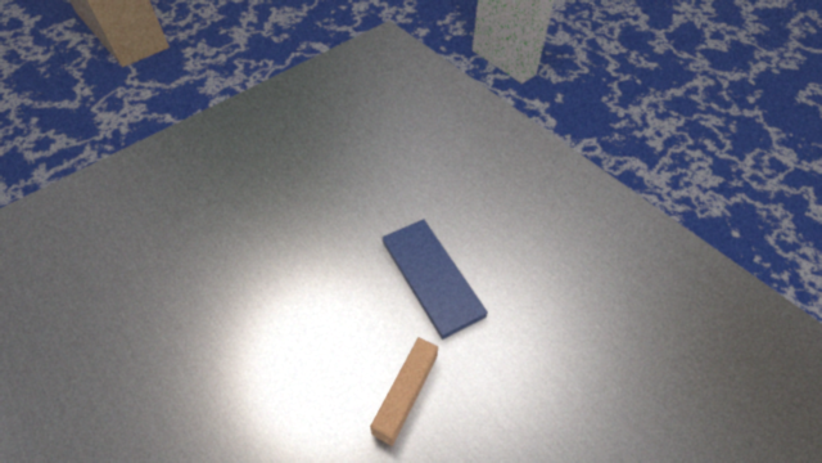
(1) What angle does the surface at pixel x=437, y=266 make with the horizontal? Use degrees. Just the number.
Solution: 0
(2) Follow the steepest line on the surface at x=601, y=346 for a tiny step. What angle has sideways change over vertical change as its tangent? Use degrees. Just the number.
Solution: 90
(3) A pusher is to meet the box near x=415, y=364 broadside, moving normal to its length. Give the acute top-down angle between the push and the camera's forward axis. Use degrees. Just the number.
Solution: 63
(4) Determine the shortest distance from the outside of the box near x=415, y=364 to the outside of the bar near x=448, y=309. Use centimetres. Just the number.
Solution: 1.1
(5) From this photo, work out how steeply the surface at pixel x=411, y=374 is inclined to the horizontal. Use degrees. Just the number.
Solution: 0
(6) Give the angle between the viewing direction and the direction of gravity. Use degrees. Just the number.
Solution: 36
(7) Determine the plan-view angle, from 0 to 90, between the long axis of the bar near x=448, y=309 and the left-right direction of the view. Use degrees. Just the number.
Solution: 62
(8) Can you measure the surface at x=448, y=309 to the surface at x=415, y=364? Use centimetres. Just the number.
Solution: 4.2
